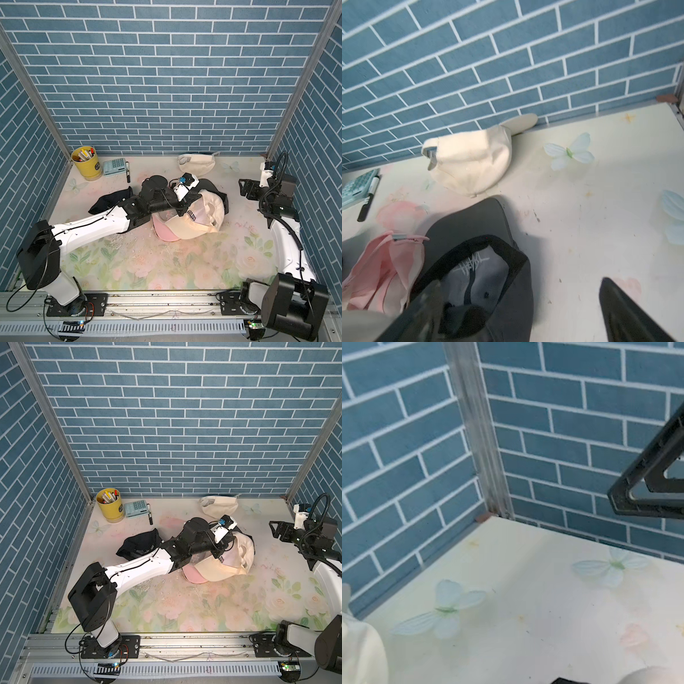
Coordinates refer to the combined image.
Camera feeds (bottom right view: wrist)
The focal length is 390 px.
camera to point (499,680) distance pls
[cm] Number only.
43.7
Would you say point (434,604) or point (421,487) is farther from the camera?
point (421,487)
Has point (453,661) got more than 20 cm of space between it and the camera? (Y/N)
Y
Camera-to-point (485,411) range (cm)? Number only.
70.5
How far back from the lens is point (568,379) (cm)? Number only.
59.4
